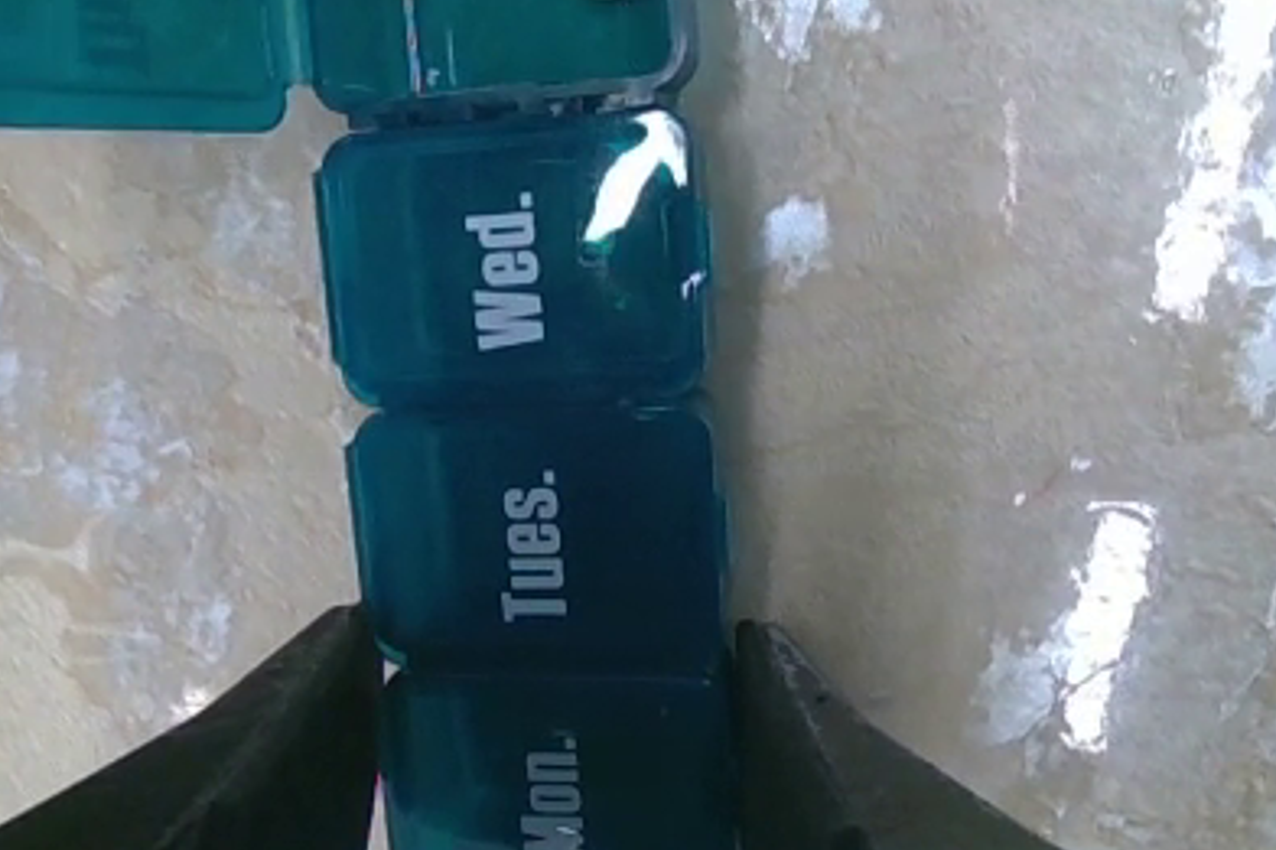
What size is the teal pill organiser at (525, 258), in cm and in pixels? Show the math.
Physical size ≈ 4.0 cm
Opposite edges: (326, 278), (706, 251)
Size in the image = √((706 − 326)² + (278 − 251)²) = 381 px
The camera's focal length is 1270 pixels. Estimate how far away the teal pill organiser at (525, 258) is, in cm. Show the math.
Depth = focal length × physical size ÷ size in the image = 1270 × 4.0 ÷ 381 = 13.3 cm
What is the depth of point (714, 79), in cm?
14.1
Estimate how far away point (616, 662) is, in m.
0.13
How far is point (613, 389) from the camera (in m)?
0.13
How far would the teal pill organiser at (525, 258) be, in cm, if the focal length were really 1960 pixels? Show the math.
Depth = focal length × physical size ÷ size in the image = 1960 × 4.0 ÷ 381 = 20.6 cm
